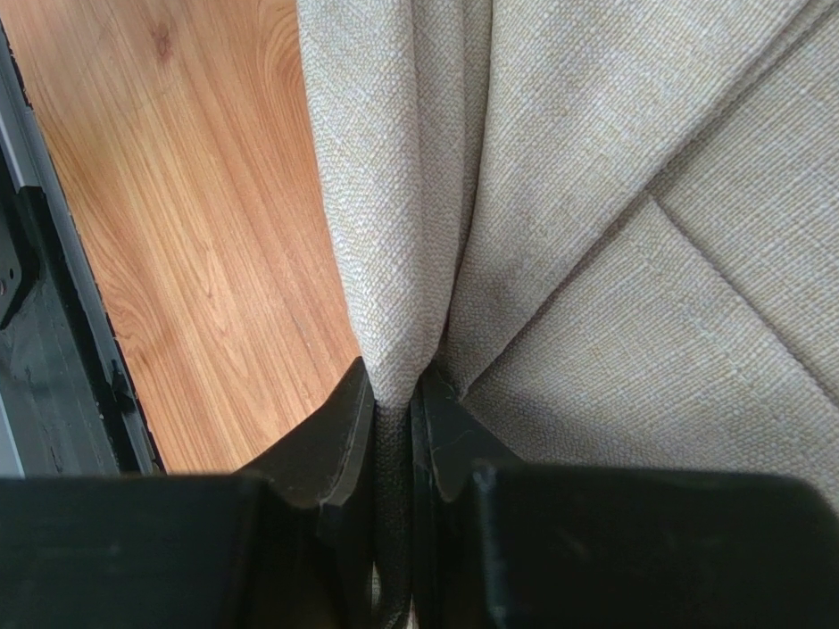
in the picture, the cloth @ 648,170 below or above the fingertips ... above
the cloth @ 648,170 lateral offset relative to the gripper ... 0.050 m right
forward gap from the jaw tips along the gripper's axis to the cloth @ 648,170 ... 0.009 m
